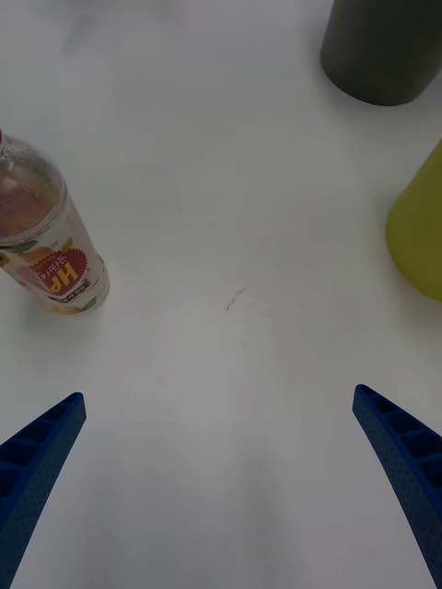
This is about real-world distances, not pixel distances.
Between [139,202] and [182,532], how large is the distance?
307mm

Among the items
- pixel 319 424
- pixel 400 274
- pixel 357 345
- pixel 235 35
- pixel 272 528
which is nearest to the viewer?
pixel 272 528

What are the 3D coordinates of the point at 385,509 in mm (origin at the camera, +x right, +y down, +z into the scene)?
(143, 181, 305)

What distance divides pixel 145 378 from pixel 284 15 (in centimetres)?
55.3

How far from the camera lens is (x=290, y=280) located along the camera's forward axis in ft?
1.215

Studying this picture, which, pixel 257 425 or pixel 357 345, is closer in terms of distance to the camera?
pixel 257 425

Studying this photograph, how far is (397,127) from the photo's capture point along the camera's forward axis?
1.537 ft

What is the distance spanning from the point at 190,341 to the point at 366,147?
1.089ft

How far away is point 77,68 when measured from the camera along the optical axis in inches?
17.28

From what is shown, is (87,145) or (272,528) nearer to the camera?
(272,528)

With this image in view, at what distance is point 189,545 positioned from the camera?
0.907 feet

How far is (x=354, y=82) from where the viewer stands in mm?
461

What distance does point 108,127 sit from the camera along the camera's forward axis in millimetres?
412

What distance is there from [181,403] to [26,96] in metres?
0.390

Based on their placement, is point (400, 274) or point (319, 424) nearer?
point (319, 424)

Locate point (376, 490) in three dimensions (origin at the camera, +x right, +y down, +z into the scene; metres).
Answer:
(0.137, 0.167, 0.309)

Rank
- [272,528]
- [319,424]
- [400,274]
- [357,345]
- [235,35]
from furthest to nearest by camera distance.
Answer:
1. [235,35]
2. [400,274]
3. [357,345]
4. [319,424]
5. [272,528]

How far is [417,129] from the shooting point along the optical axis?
471mm

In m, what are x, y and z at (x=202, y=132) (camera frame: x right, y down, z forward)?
(-0.018, -0.194, 0.426)

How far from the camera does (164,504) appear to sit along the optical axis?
0.933 feet

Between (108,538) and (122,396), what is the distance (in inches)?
4.18

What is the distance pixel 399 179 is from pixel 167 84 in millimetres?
310

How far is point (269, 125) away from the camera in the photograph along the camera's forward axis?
0.444m
